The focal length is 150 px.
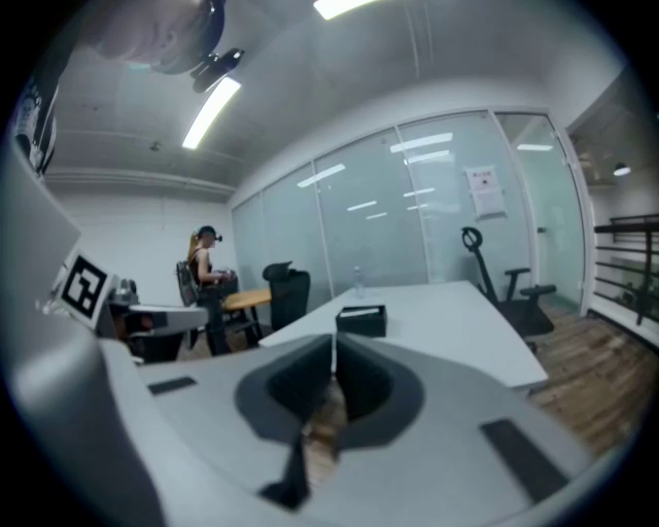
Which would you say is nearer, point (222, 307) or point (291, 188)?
point (222, 307)

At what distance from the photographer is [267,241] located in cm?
239.9

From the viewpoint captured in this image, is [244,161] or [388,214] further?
[244,161]

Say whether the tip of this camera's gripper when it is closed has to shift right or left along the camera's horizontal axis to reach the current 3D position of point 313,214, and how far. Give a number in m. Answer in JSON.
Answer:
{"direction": "left", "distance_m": 0.239}

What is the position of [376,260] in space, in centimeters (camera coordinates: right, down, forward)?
(45.4, -0.6, 158.0)

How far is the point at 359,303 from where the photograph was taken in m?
1.008

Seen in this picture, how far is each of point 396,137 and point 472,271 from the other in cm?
153.6

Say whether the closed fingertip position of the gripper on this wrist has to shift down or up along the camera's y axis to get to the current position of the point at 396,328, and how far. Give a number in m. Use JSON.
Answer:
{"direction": "down", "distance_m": 0.231}

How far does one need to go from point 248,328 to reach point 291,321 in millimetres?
432

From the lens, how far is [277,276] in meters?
1.156

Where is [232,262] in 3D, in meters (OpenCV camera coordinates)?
(-2.131, 0.031, 2.935)

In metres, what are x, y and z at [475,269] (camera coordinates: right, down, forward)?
(1.296, 0.070, 1.115)

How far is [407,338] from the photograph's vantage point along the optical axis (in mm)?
511

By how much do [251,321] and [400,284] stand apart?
1.462 meters

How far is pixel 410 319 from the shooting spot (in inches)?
25.44

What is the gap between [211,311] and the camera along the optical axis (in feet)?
4.335

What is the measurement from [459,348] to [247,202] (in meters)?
3.324

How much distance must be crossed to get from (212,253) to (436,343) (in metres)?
3.560

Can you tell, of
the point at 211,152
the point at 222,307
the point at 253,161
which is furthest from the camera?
the point at 253,161

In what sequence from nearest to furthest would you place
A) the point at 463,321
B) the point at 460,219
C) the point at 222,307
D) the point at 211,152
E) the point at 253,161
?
the point at 463,321
the point at 460,219
the point at 222,307
the point at 211,152
the point at 253,161

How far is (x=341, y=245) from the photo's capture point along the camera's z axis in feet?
5.778

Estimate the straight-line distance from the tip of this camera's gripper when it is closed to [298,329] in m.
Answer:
0.713

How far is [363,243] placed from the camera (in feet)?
5.329

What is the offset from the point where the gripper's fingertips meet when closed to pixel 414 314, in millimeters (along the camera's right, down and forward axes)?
(405, 206, 576)

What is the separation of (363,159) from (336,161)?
1.162 ft

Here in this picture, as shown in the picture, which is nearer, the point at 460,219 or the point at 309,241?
the point at 460,219

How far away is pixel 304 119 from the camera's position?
72.05 inches
